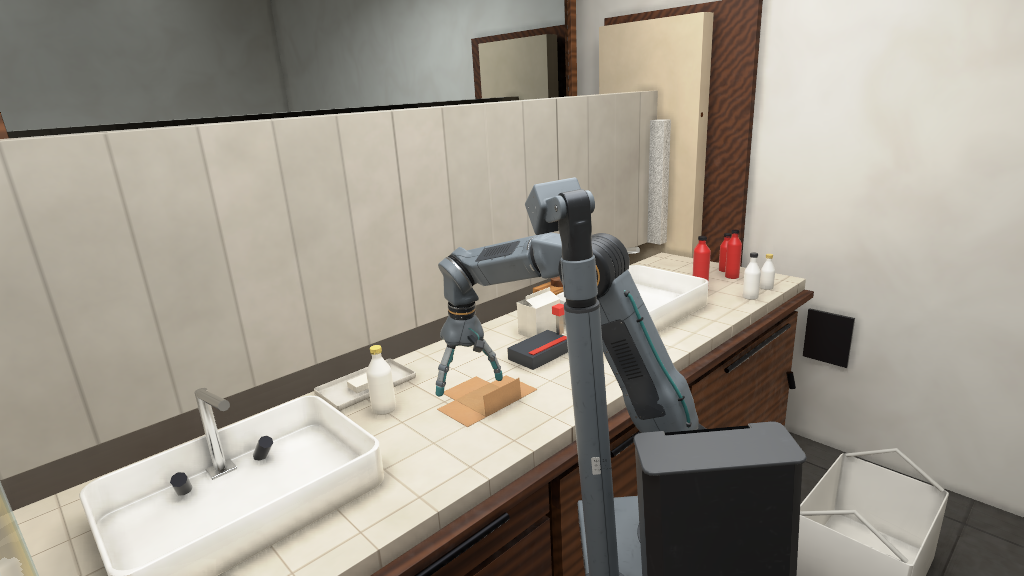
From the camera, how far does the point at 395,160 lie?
1.938 metres

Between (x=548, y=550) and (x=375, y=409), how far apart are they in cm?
61.8

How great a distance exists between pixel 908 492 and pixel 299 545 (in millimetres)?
2206

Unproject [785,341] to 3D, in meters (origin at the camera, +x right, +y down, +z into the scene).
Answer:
(1.183, 0.231, 2.498)

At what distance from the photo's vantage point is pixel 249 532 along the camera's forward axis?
1153mm

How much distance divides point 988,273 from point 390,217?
2283 millimetres

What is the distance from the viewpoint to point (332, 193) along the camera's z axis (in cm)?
180.8

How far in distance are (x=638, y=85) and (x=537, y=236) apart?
2195mm

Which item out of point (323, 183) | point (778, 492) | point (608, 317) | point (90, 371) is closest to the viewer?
point (778, 492)

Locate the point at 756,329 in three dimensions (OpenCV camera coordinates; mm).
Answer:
(934, 158, 2206)

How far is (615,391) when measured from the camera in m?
1.720

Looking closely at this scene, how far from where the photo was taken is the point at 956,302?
2.337 meters

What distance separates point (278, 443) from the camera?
5.051 ft

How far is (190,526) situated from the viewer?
125.3 centimetres

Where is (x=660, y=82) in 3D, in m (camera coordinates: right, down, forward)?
(0.736, -1.018, 2.863)

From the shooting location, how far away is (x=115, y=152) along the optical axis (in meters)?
1.402

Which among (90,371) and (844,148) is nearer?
(90,371)

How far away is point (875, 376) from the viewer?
263.6 cm

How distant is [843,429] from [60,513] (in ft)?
9.968

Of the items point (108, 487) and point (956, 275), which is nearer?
point (108, 487)

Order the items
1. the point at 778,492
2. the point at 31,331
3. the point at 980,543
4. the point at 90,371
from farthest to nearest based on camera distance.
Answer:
the point at 980,543 → the point at 90,371 → the point at 31,331 → the point at 778,492

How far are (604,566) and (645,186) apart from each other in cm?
230.4

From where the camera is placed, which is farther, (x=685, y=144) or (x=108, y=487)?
(x=685, y=144)
